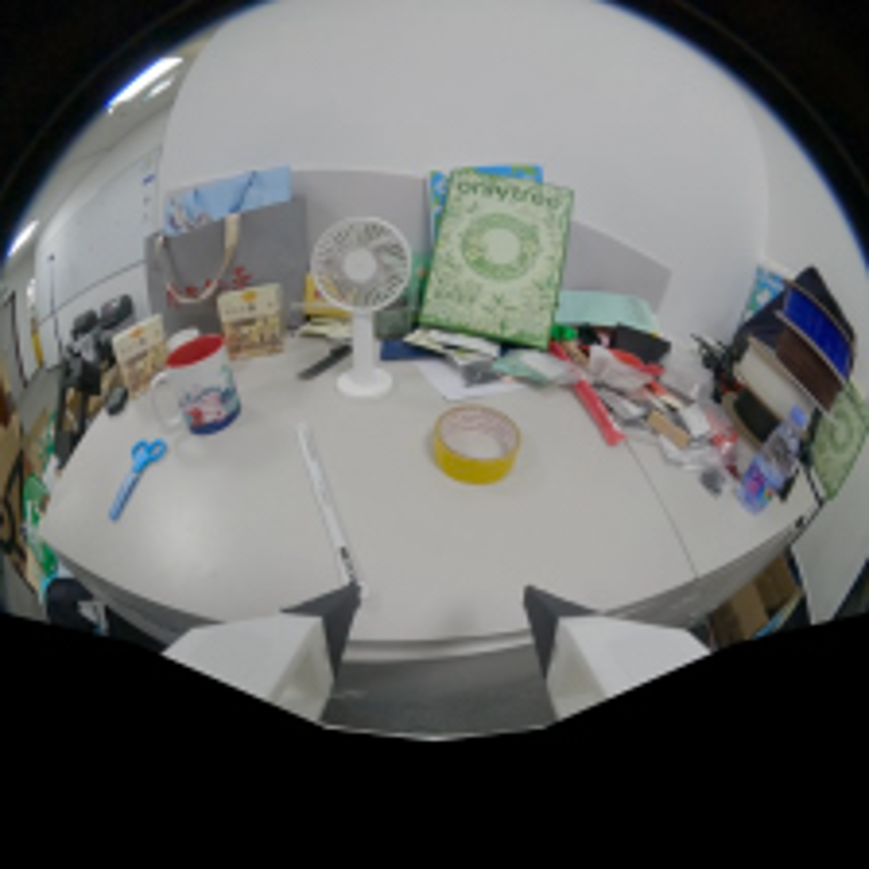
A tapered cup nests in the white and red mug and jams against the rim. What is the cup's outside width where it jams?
about 2.9 inches
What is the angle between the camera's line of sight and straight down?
about 50 degrees
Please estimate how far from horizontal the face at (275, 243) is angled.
about 90 degrees
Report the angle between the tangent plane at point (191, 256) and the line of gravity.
about 5 degrees
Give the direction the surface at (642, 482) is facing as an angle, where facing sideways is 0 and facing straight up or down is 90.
about 90 degrees
